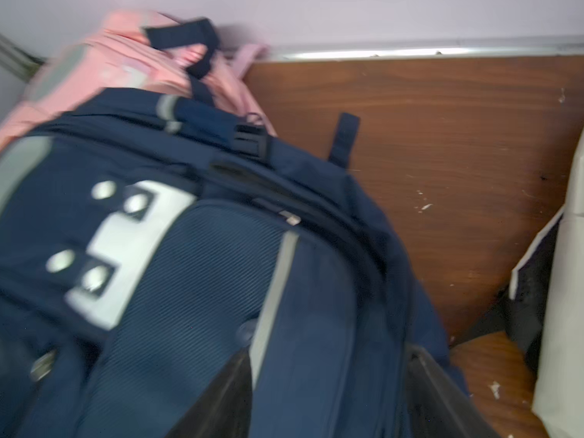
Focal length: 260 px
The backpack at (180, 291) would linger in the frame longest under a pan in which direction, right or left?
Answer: left
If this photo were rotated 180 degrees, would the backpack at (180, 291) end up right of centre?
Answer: yes
